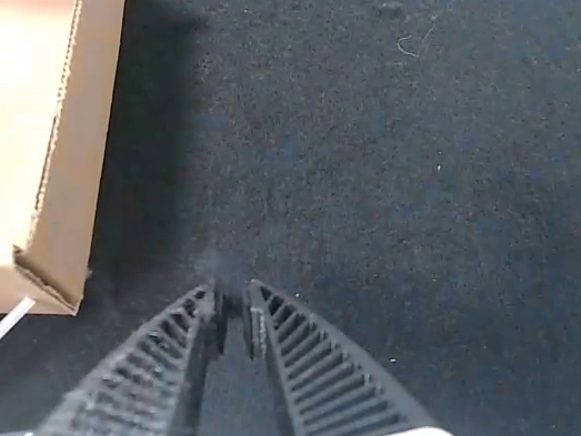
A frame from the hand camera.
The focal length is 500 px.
Measure the straight-line distance from the surface at column 412, row 227 to the surface at column 103, row 408.
13.7 cm

Measure the straight-line distance from the surface at column 102, row 239 to the surface at column 478, row 241.
14.1 cm

Measure the straight-line distance from the surface at column 506, row 243 to the surface at column 422, row 389.
6.6 cm

What is the distance between the camera and the surface at column 190, row 66?
21.7 cm

Along the viewing direction, how far away is the surface at column 412, row 227?
19.5 cm

Tell me the distance between the camera and the surface at column 103, row 408.
8.7 cm

Give me the depth of the surface at column 506, row 243.
19.5 cm

